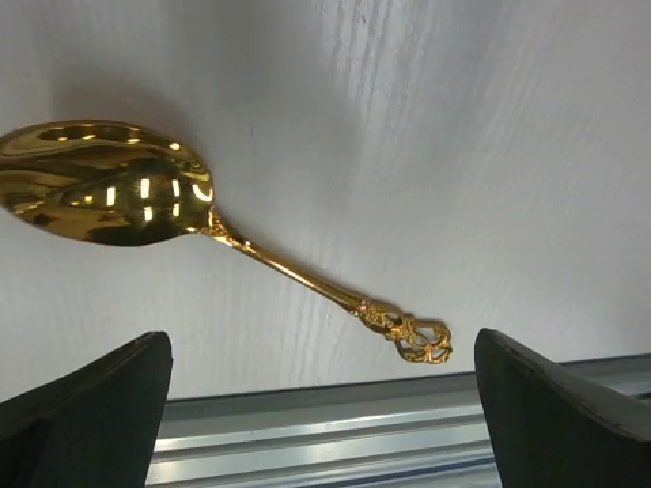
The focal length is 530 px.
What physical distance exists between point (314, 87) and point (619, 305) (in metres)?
0.203

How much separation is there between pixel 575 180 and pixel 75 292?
0.620 ft

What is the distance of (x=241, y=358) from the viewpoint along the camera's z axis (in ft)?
0.737

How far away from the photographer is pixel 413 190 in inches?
7.48

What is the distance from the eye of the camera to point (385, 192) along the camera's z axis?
7.38 inches

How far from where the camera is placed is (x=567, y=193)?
8.25 inches

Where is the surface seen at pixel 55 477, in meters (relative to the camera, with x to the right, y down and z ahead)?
(-0.045, 0.039, 0.084)

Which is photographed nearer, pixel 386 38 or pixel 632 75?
pixel 386 38

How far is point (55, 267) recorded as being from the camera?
174mm

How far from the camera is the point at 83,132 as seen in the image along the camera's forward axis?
0.431 feet

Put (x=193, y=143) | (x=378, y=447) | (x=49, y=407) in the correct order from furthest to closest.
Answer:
(x=378, y=447) > (x=193, y=143) > (x=49, y=407)

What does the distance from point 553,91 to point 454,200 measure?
0.158 feet

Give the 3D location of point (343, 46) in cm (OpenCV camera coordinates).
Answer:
(0.5, -5.5, 15.2)

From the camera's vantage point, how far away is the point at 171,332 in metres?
0.205

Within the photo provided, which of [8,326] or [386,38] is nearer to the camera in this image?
[386,38]

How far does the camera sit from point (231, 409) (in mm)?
249

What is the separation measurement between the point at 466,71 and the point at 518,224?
0.245 feet

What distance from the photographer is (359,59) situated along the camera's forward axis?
0.508 ft

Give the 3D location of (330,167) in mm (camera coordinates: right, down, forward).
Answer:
(2, -25, 176)

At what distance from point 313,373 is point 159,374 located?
4.49 inches

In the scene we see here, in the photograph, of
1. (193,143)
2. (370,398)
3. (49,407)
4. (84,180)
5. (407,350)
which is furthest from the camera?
(370,398)

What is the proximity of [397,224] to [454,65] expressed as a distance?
0.196 feet

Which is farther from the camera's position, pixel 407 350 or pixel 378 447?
pixel 378 447
